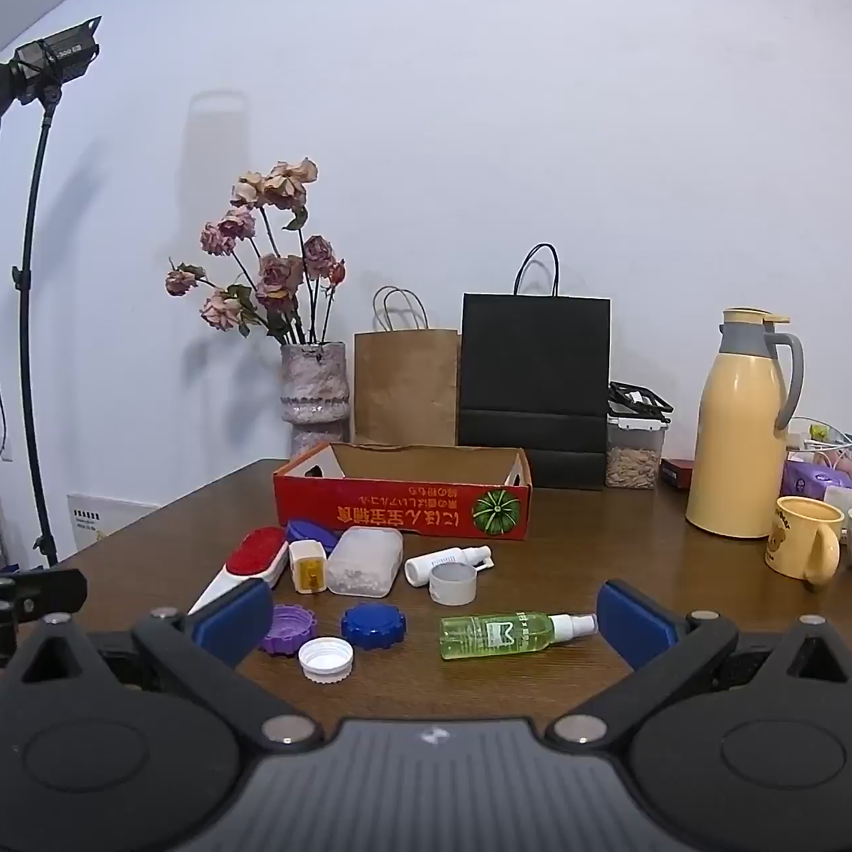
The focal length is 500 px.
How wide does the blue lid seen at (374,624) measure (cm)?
5 cm

